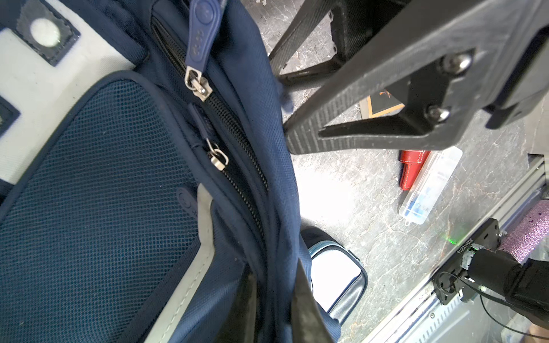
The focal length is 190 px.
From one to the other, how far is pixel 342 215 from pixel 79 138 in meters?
0.29

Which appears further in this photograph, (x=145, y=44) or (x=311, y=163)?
(x=311, y=163)

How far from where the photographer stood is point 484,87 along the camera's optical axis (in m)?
0.07

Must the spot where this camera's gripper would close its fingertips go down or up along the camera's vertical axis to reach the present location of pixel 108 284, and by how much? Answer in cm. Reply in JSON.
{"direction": "down", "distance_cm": 2.6}

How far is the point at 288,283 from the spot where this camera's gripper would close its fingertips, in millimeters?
25

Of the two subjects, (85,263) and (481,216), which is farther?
(481,216)

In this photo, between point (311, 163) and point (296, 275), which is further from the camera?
point (311, 163)

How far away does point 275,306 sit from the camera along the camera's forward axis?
70 millimetres

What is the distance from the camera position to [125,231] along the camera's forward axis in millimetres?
132

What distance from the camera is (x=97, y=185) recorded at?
131 millimetres

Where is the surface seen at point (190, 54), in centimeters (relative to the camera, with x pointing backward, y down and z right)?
(-8.5, -4.6, -3.7)

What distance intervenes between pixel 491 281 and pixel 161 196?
1.716ft

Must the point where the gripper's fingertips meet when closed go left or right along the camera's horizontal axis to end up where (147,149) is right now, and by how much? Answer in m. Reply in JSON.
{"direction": "left", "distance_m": 0.084}

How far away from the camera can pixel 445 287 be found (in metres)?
0.36

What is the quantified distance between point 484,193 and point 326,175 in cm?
37.8

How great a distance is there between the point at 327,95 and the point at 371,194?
260mm

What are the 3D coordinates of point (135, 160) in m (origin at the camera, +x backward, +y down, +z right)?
(-0.130, -0.002, -0.094)

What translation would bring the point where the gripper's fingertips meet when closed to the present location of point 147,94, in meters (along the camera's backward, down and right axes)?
(-0.026, -0.092, -0.078)

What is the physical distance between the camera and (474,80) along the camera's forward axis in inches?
2.59

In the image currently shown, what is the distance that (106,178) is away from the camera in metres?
0.13

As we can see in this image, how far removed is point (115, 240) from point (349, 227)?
0.896ft

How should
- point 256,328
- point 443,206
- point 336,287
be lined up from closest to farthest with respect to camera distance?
point 256,328 → point 336,287 → point 443,206

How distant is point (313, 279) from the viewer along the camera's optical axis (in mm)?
230

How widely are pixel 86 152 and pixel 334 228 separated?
10.94 inches

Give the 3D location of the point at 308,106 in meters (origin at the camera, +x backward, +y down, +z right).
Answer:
(-0.083, -0.023, 0.015)

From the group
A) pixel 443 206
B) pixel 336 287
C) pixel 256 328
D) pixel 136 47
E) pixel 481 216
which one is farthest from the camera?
pixel 481 216

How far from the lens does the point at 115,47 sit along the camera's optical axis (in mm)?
123
